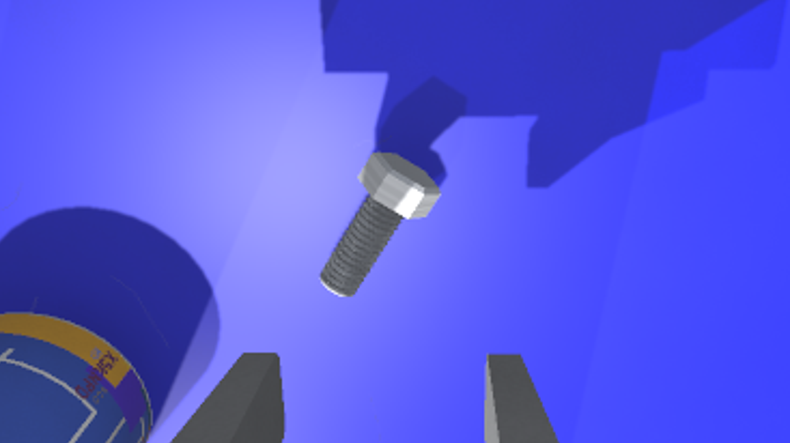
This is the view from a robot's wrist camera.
fingertips to the bolt at pixel 377,218 along approach axis (cm) = 6
measured fingertip distance to the spot at 257,175 (cm) = 9
horizontal and vertical end effector correction for the bolt at pixel 377,218 (cm; count left and up as positive) = [1, 1]
